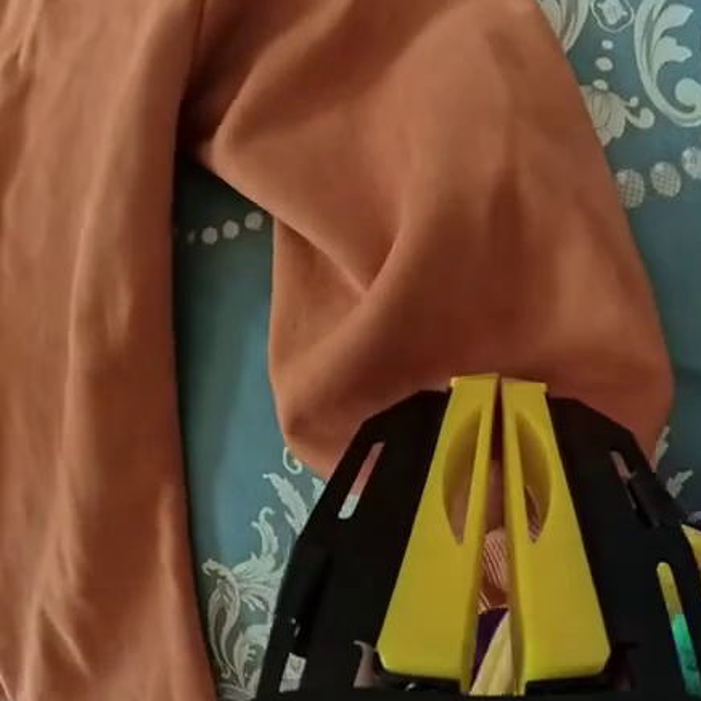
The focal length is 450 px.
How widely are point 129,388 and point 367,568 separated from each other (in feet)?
0.687

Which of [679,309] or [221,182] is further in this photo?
[221,182]

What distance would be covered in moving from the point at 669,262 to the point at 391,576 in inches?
8.14

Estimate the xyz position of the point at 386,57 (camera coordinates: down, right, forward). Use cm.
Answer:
(-14.5, 0.9, 20.3)

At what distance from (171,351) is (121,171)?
3.79 inches

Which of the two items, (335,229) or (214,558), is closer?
(335,229)

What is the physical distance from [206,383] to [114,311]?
0.206 feet

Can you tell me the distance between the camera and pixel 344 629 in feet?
0.203

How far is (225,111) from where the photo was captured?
0.223 m

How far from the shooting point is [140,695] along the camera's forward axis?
0.272 meters

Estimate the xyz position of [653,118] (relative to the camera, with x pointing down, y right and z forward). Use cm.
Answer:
(-12.7, 14.6, 18.2)

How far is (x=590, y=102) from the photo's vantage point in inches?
7.50

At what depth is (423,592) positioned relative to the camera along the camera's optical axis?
65 mm

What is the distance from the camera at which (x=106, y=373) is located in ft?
0.770

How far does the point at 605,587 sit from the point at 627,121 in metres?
0.226

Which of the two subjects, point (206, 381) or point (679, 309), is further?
point (206, 381)

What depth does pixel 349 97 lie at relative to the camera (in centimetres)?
20.9

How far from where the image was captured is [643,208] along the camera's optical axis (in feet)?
0.610

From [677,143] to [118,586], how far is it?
0.417 metres

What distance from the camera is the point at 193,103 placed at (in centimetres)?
23.3

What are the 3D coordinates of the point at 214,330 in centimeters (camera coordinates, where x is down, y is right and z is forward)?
(-1.2, -7.5, 25.1)
